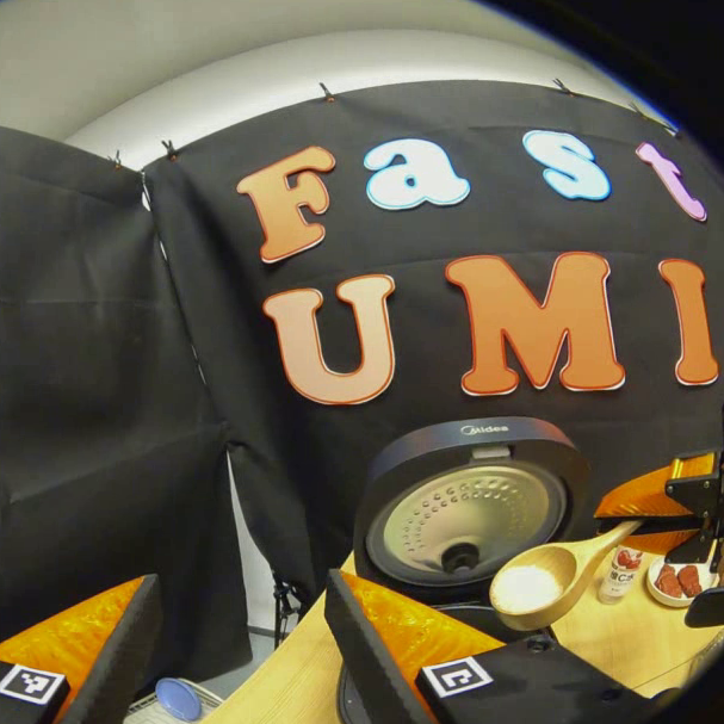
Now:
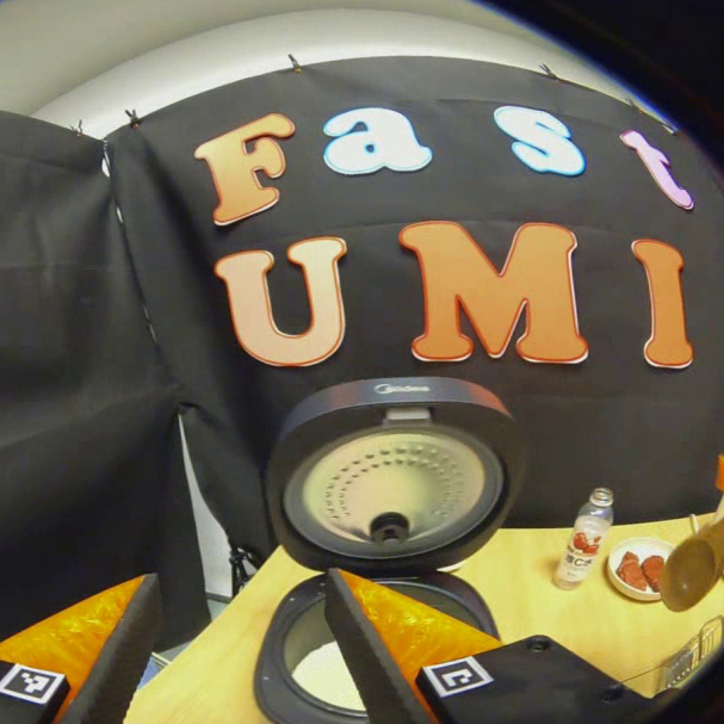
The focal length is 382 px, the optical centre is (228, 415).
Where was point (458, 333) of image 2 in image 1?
[505, 366]
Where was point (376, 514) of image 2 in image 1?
[448, 545]
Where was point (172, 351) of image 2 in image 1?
[220, 388]
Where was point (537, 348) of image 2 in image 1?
[578, 377]
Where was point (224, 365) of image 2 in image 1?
[272, 404]
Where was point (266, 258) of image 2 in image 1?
[315, 296]
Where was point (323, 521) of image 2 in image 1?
[399, 555]
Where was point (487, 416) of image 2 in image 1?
[558, 450]
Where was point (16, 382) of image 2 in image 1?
[71, 418]
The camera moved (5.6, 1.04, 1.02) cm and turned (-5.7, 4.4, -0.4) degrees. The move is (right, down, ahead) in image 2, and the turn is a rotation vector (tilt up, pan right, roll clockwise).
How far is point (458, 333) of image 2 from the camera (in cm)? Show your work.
Same point in image 1: (505, 366)
Lens distortion: too large to triangulate
Depth by eye ≈ 63.0 cm
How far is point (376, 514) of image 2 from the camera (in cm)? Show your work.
Same point in image 1: (448, 545)
Lens distortion: too large to triangulate
Depth by eye ≈ 36.1 cm
